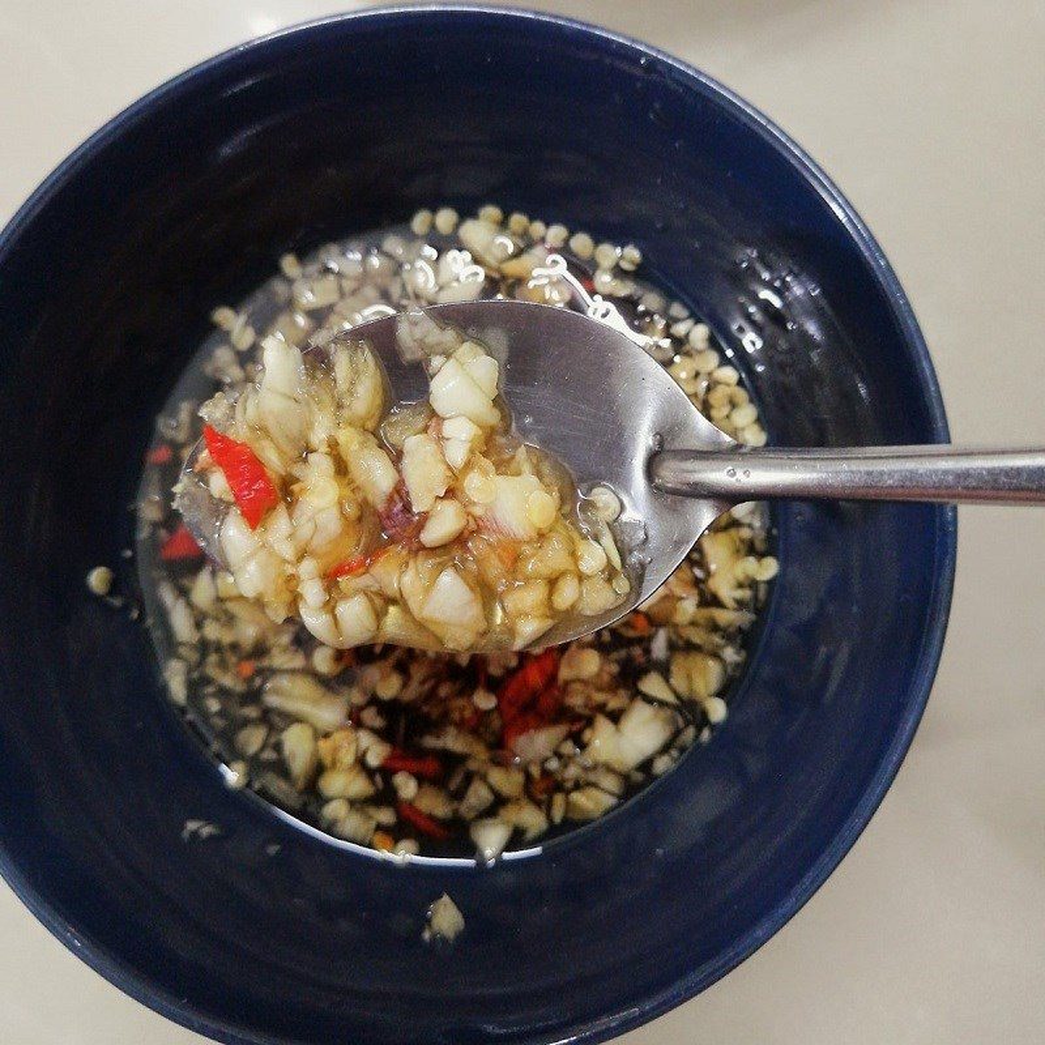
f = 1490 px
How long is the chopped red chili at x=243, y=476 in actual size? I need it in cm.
1.2
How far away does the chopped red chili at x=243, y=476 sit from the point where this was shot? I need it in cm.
17.1
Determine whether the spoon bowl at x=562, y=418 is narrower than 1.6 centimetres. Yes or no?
No.
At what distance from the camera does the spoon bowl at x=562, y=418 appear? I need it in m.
0.179
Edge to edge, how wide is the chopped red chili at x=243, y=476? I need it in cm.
0.4
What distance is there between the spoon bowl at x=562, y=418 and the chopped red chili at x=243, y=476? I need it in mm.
38
